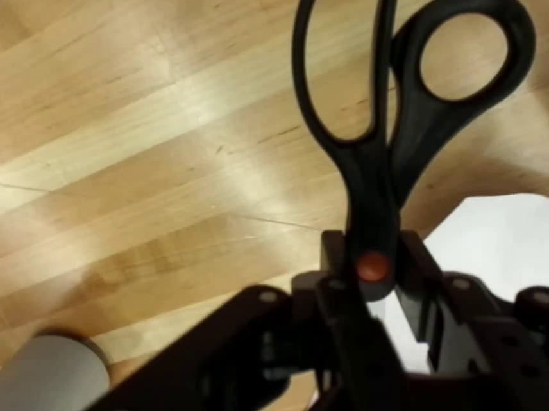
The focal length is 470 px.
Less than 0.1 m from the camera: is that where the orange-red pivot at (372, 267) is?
no
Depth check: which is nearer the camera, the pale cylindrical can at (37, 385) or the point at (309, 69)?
It's the point at (309, 69).
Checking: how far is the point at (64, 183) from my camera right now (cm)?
The camera is 30 cm from the point at (64, 183).
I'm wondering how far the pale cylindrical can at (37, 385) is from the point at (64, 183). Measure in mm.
Close to 136 mm.
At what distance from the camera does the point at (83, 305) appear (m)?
0.34 m.
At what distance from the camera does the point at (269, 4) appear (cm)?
The depth is 24 cm.
